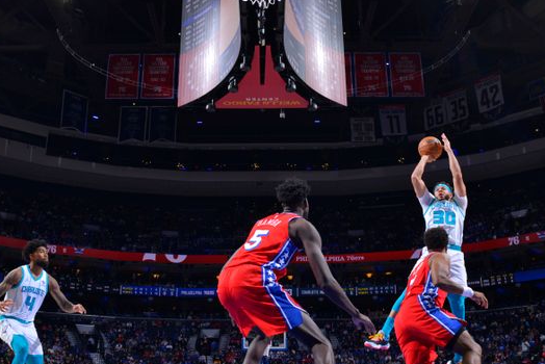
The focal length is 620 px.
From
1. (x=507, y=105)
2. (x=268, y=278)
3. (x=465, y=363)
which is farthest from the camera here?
(x=507, y=105)

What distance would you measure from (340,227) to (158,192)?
11.7 m

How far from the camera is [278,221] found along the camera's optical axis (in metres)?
5.10

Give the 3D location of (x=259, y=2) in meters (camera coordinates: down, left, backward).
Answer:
(-3.82, 0.28, -13.10)

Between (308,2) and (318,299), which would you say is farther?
(318,299)

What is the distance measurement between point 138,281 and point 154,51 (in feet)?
54.2

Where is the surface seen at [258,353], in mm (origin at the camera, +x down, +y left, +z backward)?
(1367, 114, -5036)

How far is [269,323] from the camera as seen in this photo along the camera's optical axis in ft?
16.1

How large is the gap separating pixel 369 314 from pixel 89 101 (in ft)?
66.1

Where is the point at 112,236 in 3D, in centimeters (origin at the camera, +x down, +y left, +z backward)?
(321, 940, -3652)

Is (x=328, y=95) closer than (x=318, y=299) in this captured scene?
Yes

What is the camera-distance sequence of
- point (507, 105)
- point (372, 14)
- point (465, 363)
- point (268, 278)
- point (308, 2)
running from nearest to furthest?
point (268, 278), point (465, 363), point (308, 2), point (372, 14), point (507, 105)

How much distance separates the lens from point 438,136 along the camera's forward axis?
32.3 metres

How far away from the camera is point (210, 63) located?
14.0 m

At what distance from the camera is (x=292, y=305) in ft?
16.2

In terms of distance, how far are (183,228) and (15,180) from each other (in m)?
10.4

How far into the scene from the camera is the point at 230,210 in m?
40.1

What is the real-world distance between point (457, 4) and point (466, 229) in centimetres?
1627

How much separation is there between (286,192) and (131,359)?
2775 centimetres

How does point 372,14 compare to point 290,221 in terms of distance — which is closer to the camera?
point 290,221

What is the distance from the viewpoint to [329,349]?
4.85m

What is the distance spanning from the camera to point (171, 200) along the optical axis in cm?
3997

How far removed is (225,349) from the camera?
33309 mm
